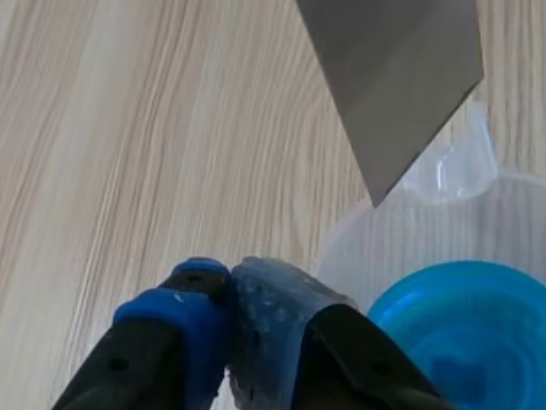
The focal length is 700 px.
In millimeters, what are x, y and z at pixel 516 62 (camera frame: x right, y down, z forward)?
(118, -68, 375)

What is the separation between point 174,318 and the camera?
9.9 centimetres

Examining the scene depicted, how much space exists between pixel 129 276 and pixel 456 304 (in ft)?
0.553

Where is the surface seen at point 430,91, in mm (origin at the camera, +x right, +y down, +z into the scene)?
(34, -25, 168)

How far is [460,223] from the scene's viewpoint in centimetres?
26.0

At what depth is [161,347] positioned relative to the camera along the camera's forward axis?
9.1 cm

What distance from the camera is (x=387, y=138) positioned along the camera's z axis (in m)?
0.163

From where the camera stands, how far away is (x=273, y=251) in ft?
1.140

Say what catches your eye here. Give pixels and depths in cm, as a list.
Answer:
- plate (377, 6): 13.9 cm

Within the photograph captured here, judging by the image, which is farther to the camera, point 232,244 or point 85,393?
point 232,244

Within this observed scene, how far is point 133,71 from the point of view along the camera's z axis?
1.492 feet

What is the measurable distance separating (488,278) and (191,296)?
192 millimetres

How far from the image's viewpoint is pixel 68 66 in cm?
47.9

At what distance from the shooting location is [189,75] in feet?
1.436

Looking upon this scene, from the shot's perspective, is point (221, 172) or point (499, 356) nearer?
point (499, 356)

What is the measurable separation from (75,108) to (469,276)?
283 millimetres

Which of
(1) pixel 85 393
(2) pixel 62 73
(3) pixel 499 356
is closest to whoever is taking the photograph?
(1) pixel 85 393

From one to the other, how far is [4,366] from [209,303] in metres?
0.286
